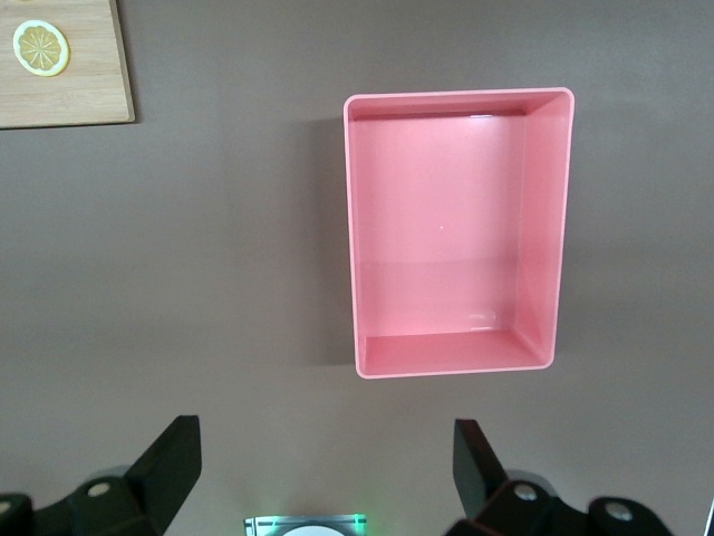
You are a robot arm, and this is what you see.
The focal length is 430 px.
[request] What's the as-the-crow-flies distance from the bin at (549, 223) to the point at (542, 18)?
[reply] around 250 mm
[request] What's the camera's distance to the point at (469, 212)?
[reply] around 574 mm
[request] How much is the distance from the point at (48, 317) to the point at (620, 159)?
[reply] around 804 mm
